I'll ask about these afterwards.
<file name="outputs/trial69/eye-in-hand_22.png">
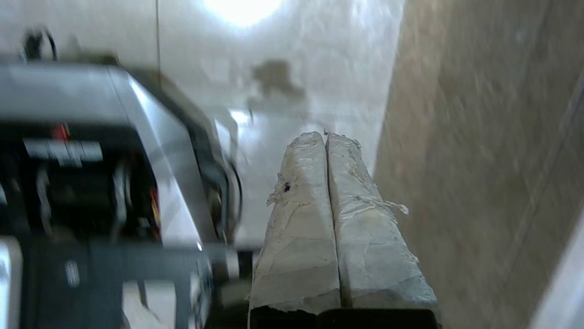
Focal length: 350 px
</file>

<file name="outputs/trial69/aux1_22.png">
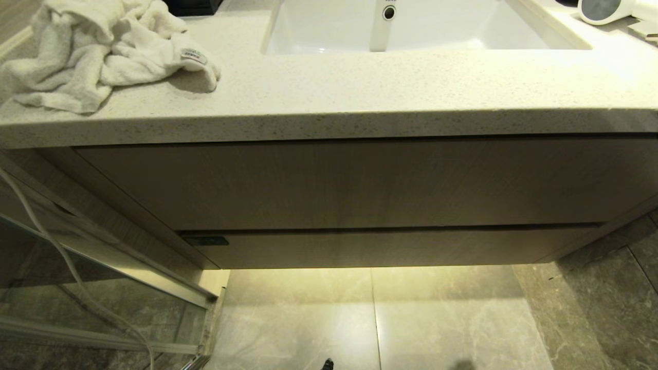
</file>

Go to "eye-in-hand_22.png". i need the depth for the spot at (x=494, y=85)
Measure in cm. 52.9 centimeters
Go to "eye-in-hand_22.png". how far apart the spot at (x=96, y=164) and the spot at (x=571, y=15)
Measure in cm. 79.5 centimeters
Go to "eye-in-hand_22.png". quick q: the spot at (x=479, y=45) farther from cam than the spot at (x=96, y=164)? No
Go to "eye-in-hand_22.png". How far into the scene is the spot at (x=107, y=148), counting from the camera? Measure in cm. 68.2 centimeters
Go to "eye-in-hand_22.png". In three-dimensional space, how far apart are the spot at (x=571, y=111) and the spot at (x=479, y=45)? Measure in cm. 22.9 centimeters
